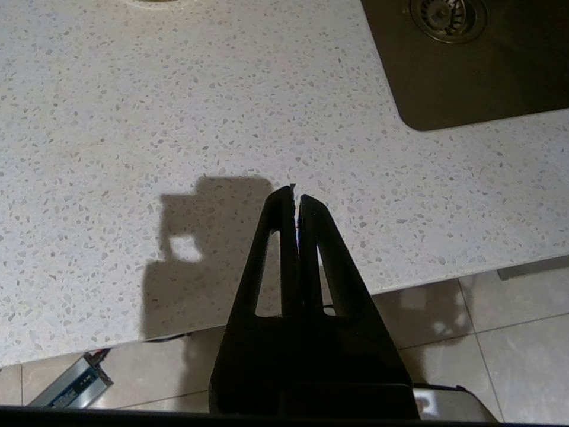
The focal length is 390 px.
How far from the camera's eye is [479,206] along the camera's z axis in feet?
0.89

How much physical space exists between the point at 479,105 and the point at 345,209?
0.439 ft

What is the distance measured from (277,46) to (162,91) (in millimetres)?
92

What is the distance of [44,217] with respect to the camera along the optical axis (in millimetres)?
233

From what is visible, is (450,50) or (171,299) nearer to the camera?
(171,299)

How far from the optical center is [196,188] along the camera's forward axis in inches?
9.88

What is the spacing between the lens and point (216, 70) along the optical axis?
27.9cm

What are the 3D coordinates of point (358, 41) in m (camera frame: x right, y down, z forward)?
(0.056, -0.132, 0.301)

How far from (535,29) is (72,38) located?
35.9 centimetres

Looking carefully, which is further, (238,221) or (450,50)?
(450,50)

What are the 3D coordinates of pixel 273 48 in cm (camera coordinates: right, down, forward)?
(-0.9, -12.3, 29.0)

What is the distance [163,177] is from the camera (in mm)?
251

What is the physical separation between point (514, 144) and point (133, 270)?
0.28 m

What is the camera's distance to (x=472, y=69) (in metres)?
0.30

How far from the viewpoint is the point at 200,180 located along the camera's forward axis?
0.25m

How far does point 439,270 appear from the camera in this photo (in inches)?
10.01

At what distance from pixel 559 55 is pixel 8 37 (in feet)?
1.37

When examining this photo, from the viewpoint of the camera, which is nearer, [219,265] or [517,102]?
[219,265]

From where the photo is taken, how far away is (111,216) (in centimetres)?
23.9

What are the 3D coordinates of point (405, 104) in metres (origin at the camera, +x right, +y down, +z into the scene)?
(0.088, -0.080, 0.289)

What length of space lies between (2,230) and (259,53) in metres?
0.21
